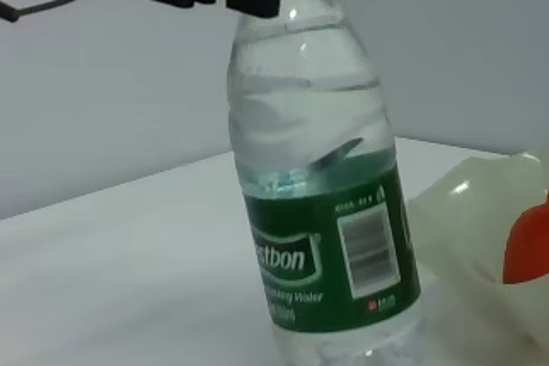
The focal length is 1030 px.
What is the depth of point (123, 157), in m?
0.94
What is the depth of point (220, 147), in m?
0.98
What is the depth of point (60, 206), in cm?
87.6
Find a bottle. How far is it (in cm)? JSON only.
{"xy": [314, 143], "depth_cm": 37.5}
